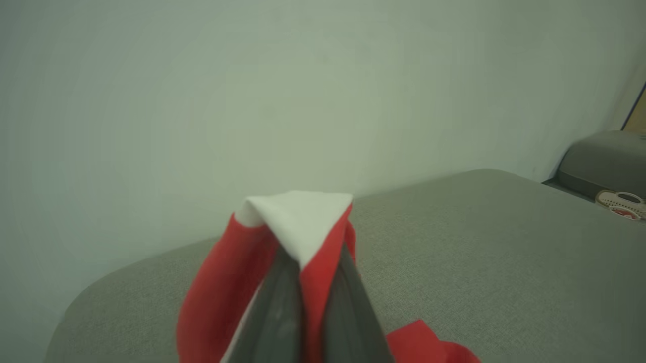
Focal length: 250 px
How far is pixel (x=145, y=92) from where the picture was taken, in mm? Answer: 309 mm
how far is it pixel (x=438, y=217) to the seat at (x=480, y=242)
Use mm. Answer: 81 mm
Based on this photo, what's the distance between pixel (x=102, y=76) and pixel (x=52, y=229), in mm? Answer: 231 mm
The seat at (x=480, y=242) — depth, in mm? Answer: 403 mm
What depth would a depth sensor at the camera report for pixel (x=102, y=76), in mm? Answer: 281 mm
